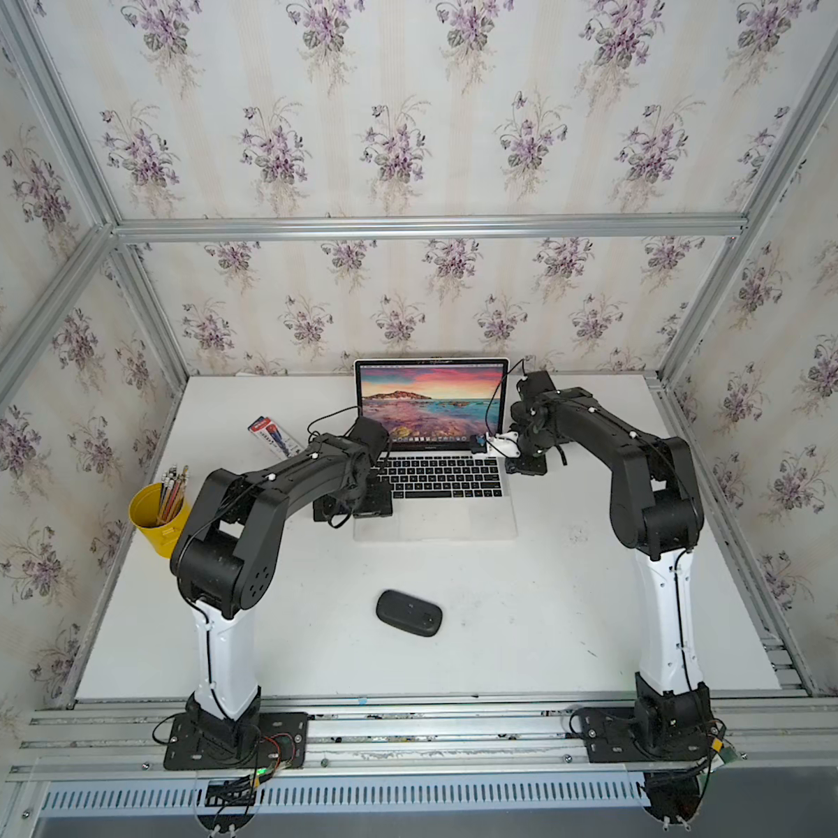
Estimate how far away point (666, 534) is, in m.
0.62
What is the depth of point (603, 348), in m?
1.23
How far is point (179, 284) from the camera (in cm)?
108.5
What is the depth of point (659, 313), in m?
1.16
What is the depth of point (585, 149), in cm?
89.3
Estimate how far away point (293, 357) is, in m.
1.23
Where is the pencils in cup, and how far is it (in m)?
(173, 489), 0.840 m
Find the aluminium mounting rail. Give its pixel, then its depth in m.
(53, 744), 0.753 m
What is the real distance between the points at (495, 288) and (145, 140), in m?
0.70
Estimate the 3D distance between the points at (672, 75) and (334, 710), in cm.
112.7
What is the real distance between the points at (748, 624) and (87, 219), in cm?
134.7
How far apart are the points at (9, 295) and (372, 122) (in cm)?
62.0
